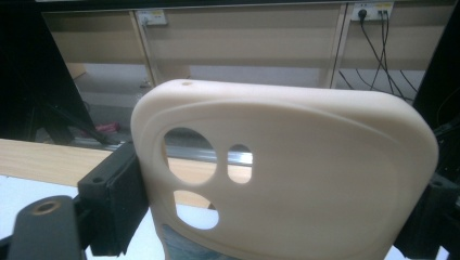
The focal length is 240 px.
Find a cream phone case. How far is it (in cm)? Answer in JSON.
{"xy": [293, 173], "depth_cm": 6.7}
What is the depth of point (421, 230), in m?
0.067
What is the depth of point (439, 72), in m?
0.945
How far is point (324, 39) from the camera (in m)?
1.289
